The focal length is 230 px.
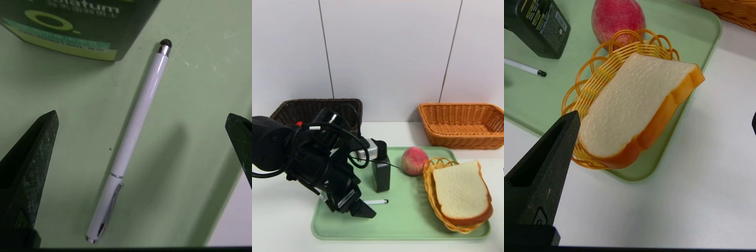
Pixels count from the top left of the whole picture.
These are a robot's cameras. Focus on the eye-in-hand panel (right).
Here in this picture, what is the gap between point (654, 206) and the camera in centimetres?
27.5

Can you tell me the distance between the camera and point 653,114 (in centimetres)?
21.1

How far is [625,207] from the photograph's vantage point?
0.281m

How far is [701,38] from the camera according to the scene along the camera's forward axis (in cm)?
32.2

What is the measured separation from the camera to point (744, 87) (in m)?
0.293

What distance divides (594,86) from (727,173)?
197mm

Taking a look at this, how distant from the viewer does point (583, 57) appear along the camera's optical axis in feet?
1.139

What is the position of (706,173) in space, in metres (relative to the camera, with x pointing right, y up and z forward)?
(0.095, -0.059, 0.273)

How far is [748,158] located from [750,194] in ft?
0.140

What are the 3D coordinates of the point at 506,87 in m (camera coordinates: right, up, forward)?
(-0.188, 0.059, 0.359)

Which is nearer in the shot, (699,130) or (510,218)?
(510,218)

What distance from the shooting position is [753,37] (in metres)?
0.309

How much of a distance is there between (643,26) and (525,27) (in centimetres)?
14.6

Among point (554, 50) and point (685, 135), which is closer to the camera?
point (685, 135)

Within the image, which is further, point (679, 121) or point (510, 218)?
point (679, 121)

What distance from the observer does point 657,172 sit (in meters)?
0.285

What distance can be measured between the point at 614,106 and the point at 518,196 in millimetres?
187

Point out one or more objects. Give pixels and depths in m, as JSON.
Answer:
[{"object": "bread", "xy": [633, 105], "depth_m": 0.235}]
